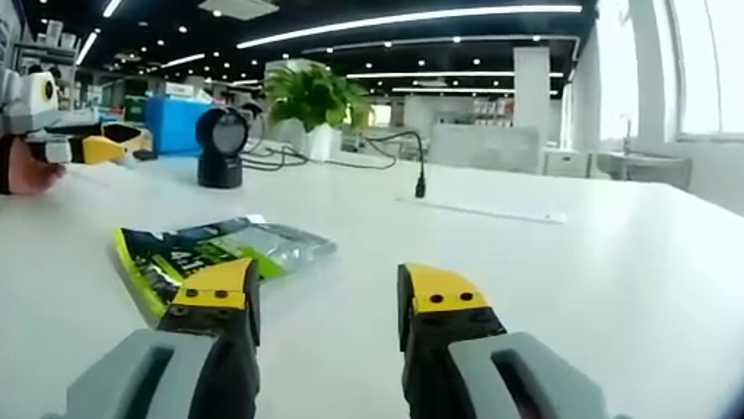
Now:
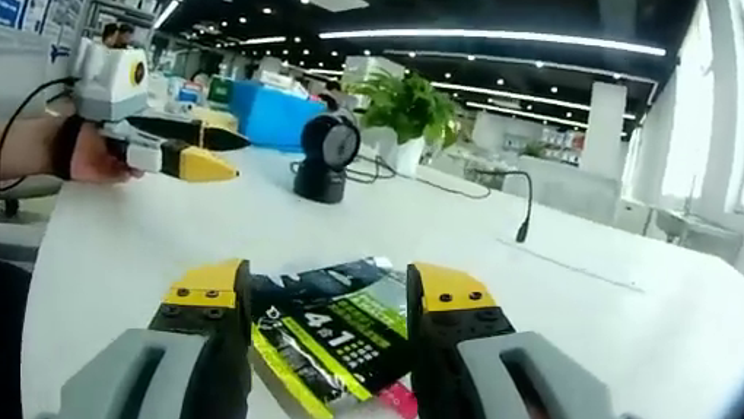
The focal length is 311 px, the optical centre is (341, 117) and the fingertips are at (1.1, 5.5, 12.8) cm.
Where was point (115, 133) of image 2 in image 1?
[36, 138]
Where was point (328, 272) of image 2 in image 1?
[203, 228]
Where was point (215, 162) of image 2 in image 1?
[110, 144]
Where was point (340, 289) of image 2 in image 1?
[206, 237]
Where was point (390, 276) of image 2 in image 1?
[258, 227]
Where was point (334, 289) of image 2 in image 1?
[202, 237]
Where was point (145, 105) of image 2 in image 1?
[58, 117]
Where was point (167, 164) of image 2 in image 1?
[75, 154]
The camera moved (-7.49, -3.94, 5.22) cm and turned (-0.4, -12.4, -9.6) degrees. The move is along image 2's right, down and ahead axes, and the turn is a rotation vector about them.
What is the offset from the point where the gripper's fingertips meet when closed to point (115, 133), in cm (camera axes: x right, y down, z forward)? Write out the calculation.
In image 1: (36, 138)
Lens distortion: too large to triangulate
Depth by eye ≈ 21.0 cm
Right of the camera ≈ -19.0 cm
Down from the camera ≈ 1.4 cm
From the fingertips = (right, down, depth) − fingertips = (-19.0, 1.4, 21.0) − (1.1, 5.5, 12.8) = (-20.1, -4.1, 8.2) cm
Between the fingers? no
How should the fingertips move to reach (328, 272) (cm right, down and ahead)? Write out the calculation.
In image 1: (203, 228)
Lens distortion: large, but it has little effect on this depth
Corrected for the turn = (203, 228) rotated by (0.4, 12.4, 9.6) degrees = (263, 200)
Parallax in y = 200 − 272 = -72 px
Pixels from centre = 200 − 117 = 83 px
Depth = (focal length × move down − pixels from centre × move ahead) ÷ parallax = (311 × (-3.94) − 83 × 5.22) ÷ (-72) = (-1225.34 − 433.26) ÷ (-72) = -1658.6 ÷ (-72) = 23.0 cm
Right of the camera ≈ -1.0 cm
Down from the camera ≈ 12.6 cm
From the fingertips = (right, down, depth) − fingertips = (-1.0, 12.6, 23.0) − (1.1, 5.5, 12.8) = (-2.1, 7.1, 10.2) cm
Between the fingers? no
